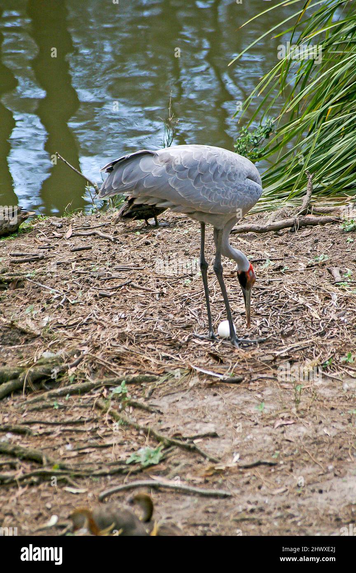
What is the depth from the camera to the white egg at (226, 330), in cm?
742.6
